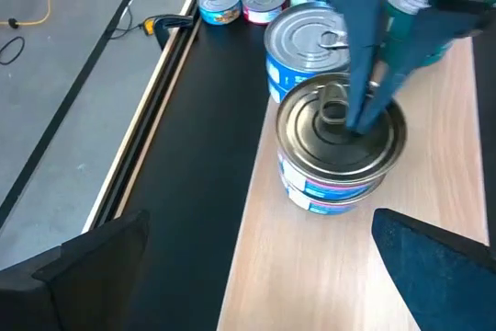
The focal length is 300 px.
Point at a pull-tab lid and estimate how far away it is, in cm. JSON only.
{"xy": [342, 156], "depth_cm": 19.3}
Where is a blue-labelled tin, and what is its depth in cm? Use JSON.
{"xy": [226, 15], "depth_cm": 55.7}
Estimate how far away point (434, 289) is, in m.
0.079
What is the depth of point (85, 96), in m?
1.664
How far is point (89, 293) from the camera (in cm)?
7.0
